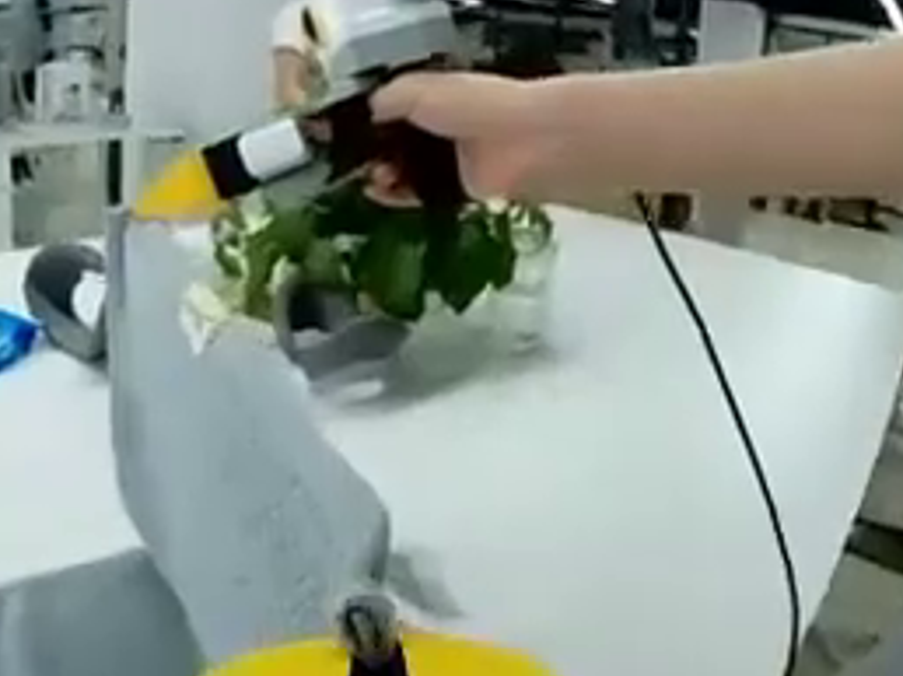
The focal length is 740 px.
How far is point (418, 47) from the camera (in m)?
0.346
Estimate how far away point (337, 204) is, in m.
0.771
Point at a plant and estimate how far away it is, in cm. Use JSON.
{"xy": [397, 257], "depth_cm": 74.2}
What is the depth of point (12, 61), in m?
3.165
